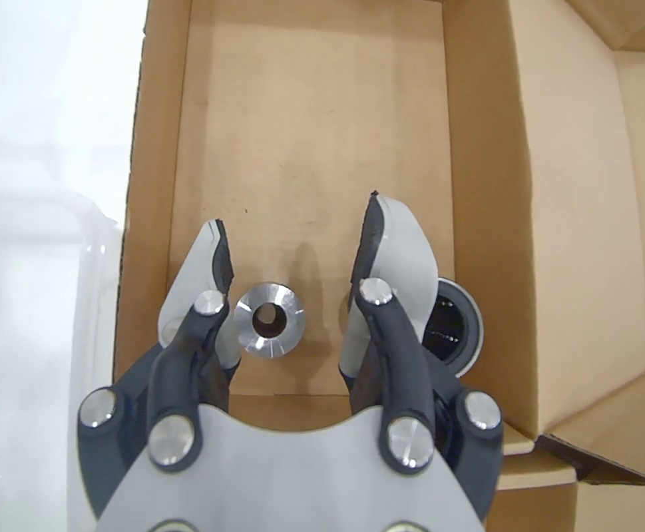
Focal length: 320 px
Say how far the point at (331, 159) is from the point at (544, 462). Use centimetres.
Close to 22.1 cm.
Taking depth into account, what's the distance between the point at (22, 134) and the point at (124, 124) (centimetres)?
Roughly 7.3 cm.
Find the distance between the point at (411, 402) and the point at (149, 285). Use centimetres.
approx 15.8 cm
Please report the distance between the lens and the point at (22, 134). Use centimetres.
I'd estimate 19.5 cm.
Find the depth of the point at (544, 462). Use centimetres.
I'd estimate 18.2 cm.
